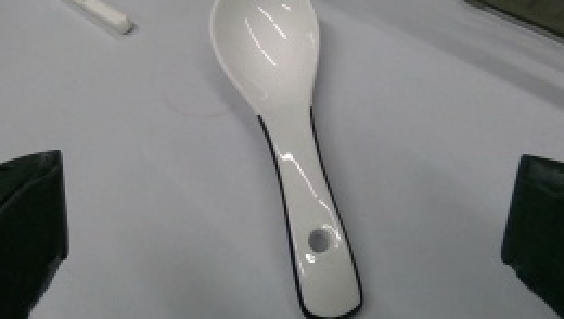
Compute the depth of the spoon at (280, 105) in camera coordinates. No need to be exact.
~0.18 metres
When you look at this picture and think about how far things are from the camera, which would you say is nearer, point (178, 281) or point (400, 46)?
point (178, 281)
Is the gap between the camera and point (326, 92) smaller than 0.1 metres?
nope
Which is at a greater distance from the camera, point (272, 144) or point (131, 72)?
point (131, 72)
